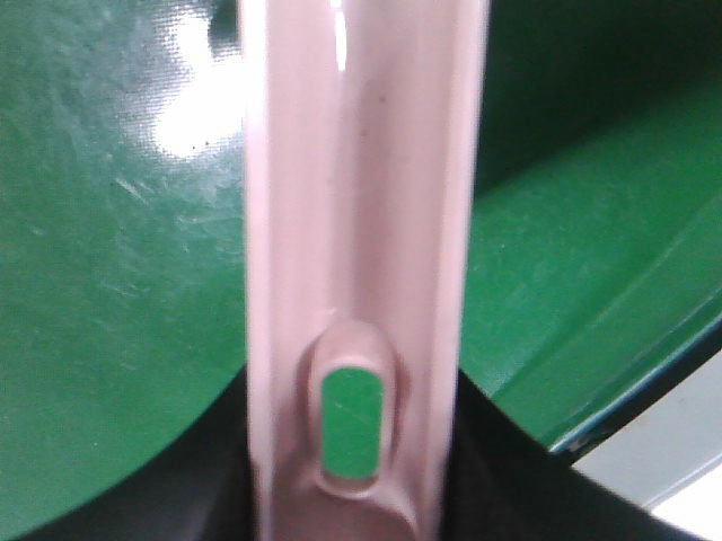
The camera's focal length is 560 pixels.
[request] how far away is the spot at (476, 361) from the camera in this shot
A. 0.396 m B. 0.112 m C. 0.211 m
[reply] C
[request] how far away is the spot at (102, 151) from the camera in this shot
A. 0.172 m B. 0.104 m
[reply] A
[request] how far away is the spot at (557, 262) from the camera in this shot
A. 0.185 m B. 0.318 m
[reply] A
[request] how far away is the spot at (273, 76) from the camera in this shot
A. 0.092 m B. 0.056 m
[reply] A
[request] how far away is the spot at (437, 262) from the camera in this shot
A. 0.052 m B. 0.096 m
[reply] B
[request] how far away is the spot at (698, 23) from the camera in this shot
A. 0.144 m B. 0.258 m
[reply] A
